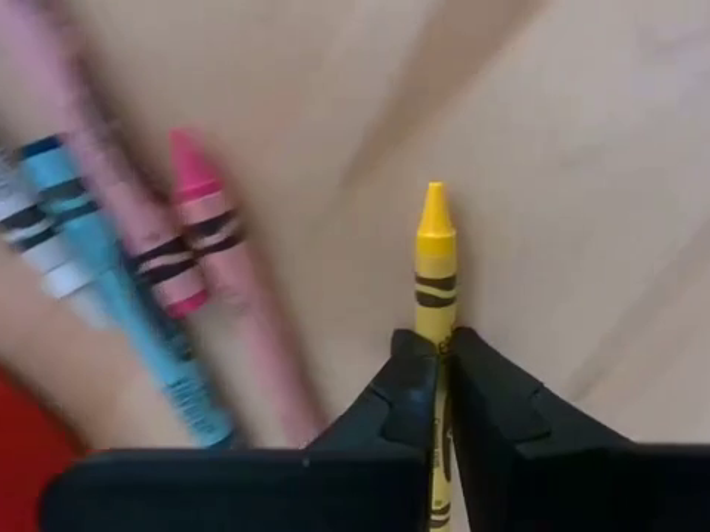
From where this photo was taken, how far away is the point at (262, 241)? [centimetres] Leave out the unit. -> 10.2
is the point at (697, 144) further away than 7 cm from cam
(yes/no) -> yes
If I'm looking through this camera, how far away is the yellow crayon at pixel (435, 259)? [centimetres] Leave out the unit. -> 9.7
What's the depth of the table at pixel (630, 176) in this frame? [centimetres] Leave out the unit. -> 10.0
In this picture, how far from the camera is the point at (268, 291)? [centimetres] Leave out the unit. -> 10.6
